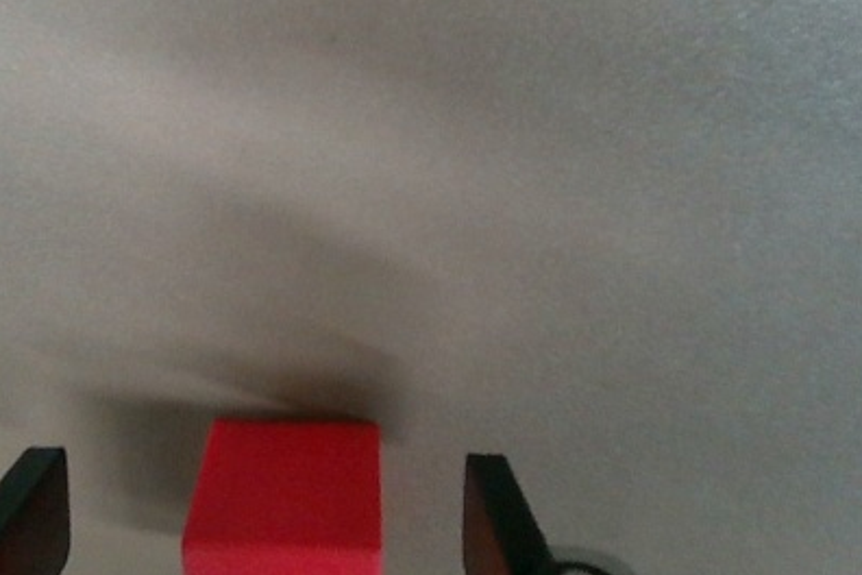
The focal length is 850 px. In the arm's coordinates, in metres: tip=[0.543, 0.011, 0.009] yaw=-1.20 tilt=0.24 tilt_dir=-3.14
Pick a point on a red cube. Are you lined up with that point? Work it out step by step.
Red cube: at (288, 547)
Where the gripper would land: (264, 520)
Offset right in the image ≈ 0.009 m
Offset up in the image ≈ 0.017 m (measured parallel to the ground, though from here the point appears below the landing spot)
Image right, in the arm's axes = (cos(yaw), sin(yaw)) = (cos(-1.20), sin(-1.20)) = (0.362, -0.932)
Image up, in the arm's axes = (-sin(yaw), cos(yaw)) = (0.932, 0.362)
Move = offset right · image right + offset up · image up = 0.009 · (0.362, -0.932) + 0.017 · (0.932, 0.362) = (0.019, -0.002) m
Target = tip + move = (0.543, 0.011) + (0.019, -0.002) = (0.562, 0.009) m
Distance to move = √(0.019² + (-0.002)²) = 0.019 m
Lined up (within 0.02 m)? 0.019 < 0.02, so yes
